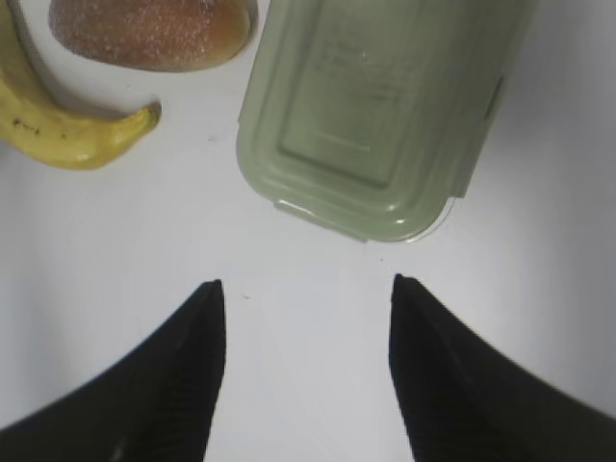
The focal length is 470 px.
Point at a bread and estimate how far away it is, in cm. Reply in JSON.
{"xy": [154, 33], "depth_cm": 24.1}
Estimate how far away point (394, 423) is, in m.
0.28
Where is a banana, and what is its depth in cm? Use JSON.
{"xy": [67, 130], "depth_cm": 29.4}
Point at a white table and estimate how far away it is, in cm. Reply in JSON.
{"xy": [115, 250], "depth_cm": 32.9}
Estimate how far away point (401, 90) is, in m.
0.20
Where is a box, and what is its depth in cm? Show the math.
Pixel: (384, 115)
Edge pixels: (253, 63), (488, 131)
Apparent size = sqrt((488 - 253)^2 + (131 - 63)^2) = 245 px
Physical size: about 11.0 cm
Depth = focal length * physical size / apparent size = 470 * 11.0 / 245 = 21.1 cm
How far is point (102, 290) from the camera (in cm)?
33.6
